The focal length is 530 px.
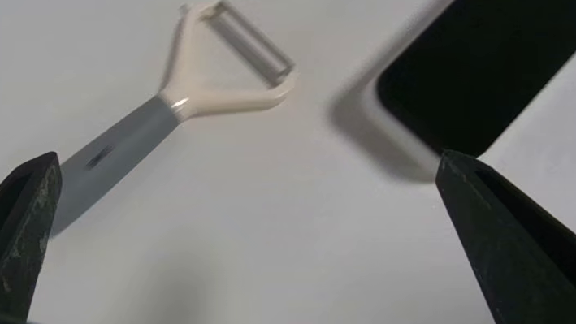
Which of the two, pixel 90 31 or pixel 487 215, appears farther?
pixel 90 31

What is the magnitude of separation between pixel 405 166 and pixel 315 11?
91 millimetres

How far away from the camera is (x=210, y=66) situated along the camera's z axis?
26.1cm

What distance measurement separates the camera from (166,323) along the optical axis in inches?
9.09

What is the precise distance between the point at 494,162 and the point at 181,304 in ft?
0.533

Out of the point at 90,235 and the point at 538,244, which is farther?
the point at 90,235

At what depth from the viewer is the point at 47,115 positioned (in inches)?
9.83

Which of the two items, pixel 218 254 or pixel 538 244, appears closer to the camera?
pixel 538 244

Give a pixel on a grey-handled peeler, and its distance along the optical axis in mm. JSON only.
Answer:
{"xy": [193, 97], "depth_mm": 250}

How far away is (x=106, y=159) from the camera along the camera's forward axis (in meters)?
0.228

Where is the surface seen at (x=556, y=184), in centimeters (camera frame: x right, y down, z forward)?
(12.5, 1.1, 26.6)

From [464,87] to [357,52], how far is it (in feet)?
0.190

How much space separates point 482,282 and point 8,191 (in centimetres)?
9.6

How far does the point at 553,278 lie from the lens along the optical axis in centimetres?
9.0

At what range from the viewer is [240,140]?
0.256 meters

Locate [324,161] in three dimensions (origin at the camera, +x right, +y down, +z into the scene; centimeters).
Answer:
(1.6, 0.0, 25.8)

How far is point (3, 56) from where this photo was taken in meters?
0.255

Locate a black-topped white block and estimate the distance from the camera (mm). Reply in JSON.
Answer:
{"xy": [501, 35], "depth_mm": 249}

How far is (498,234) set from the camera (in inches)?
4.15
